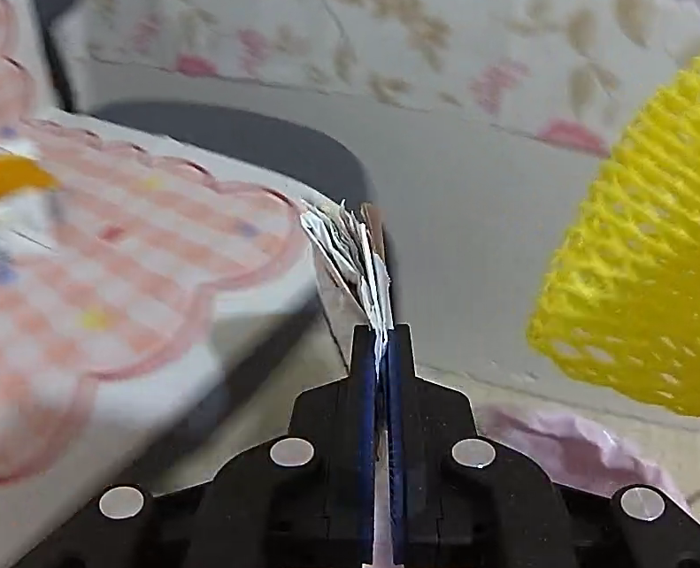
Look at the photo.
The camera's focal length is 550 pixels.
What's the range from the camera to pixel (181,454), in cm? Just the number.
22.9
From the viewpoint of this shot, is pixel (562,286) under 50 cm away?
Yes.
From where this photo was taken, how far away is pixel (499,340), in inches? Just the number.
30.1
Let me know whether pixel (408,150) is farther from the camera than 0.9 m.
No.
